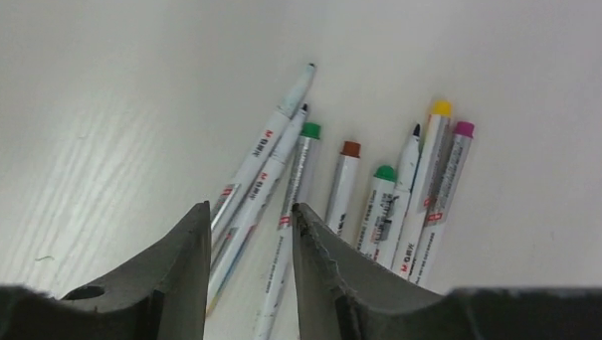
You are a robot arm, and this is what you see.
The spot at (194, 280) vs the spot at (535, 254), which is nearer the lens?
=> the spot at (194, 280)
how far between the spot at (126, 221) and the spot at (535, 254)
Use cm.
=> 22.2 centimetres
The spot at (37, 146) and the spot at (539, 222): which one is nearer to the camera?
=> the spot at (37, 146)
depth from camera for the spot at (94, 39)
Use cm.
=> 21.1 centimetres
